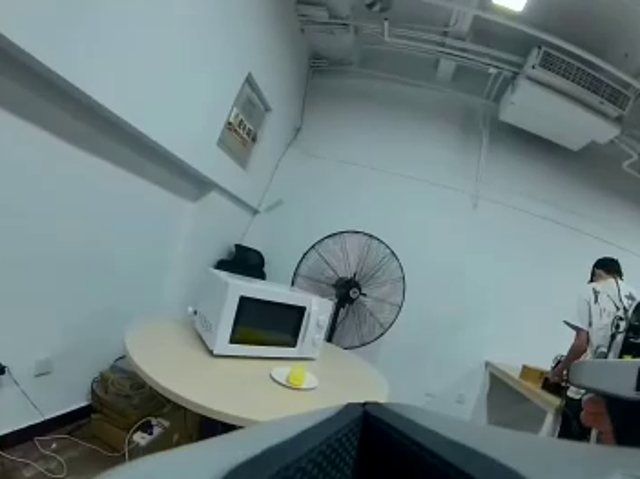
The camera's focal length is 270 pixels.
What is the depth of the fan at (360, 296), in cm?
179.6
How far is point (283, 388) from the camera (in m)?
0.762
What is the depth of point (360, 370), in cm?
114.3
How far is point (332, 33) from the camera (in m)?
1.906
